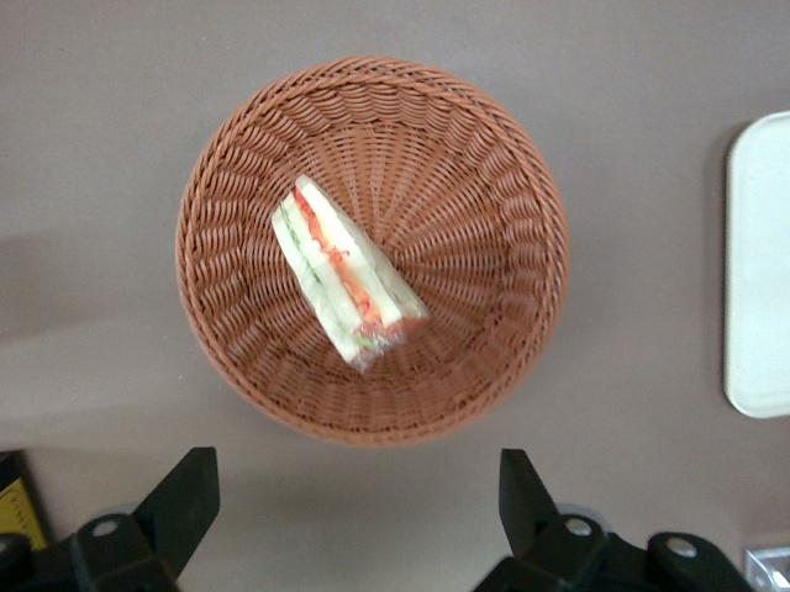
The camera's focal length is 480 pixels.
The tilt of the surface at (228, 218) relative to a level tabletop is 62°.
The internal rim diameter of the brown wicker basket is 27.3cm.
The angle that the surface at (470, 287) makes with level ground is 1°.
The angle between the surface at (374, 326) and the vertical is 71°.
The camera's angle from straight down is 14°.
